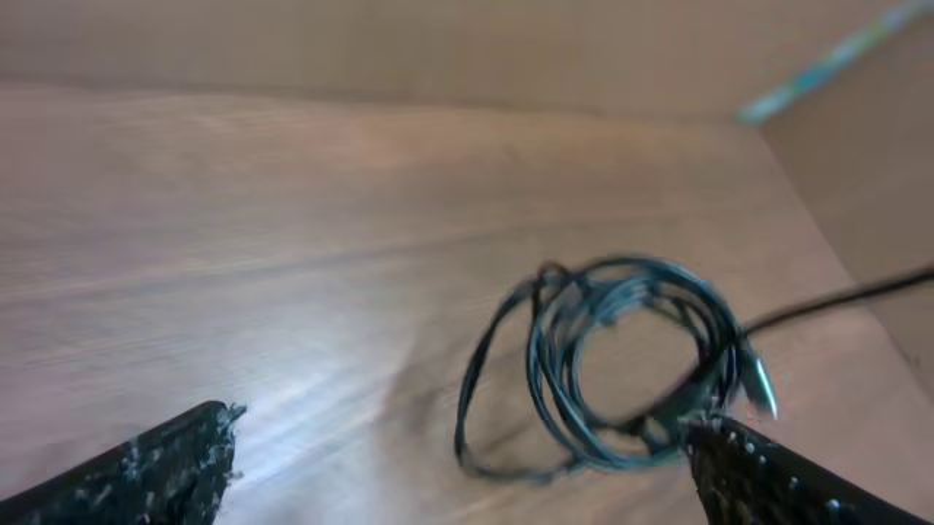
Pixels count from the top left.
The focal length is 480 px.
The horizontal offset in the image from the tool tip to the coil near (613, 366) is 14.4 cm right.
The forward distance from the fingertips along the tool axis to the coil near (613, 366) is 30.6 cm.
